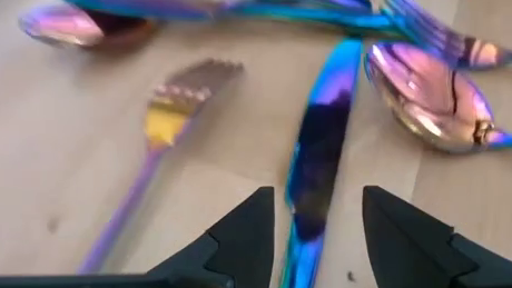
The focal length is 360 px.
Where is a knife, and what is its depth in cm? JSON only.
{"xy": [323, 130], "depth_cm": 15.4}
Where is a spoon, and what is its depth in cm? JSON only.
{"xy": [439, 105], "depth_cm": 14.9}
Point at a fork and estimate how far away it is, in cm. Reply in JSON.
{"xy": [469, 52], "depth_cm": 17.7}
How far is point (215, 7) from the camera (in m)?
0.20
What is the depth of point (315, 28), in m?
0.20
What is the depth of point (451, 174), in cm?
14.6
